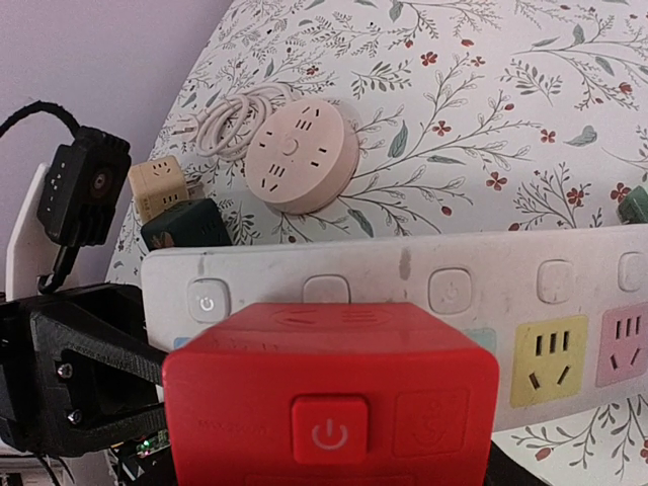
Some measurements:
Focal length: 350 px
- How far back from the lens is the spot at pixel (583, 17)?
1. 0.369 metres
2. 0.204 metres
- 2. 0.204 metres
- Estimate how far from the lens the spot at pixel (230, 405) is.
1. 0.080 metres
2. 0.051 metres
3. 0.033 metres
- 2. 0.051 metres
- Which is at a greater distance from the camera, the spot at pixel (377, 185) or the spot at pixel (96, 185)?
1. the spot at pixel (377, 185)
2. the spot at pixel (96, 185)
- 1. the spot at pixel (377, 185)
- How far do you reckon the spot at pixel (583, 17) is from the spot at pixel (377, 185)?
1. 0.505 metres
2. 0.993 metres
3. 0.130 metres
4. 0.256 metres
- 4. 0.256 metres
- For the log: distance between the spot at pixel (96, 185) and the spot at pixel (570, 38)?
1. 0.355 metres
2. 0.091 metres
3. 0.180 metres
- 1. 0.355 metres
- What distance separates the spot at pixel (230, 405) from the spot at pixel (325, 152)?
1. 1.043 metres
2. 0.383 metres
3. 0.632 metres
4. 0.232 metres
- 4. 0.232 metres
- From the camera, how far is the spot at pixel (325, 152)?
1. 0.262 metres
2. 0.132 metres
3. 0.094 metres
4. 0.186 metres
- 1. 0.262 metres
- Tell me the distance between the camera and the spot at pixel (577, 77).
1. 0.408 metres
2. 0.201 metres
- 2. 0.201 metres
